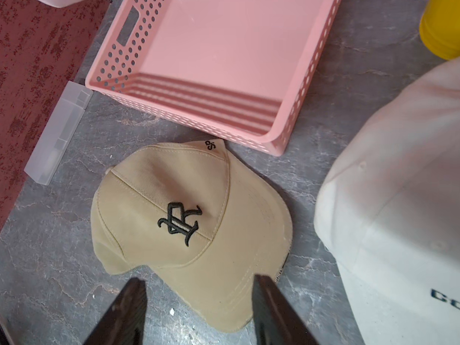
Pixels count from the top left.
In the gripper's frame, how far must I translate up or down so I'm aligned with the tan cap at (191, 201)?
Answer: 0.089 m down
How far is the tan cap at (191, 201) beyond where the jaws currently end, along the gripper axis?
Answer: 0.167 m
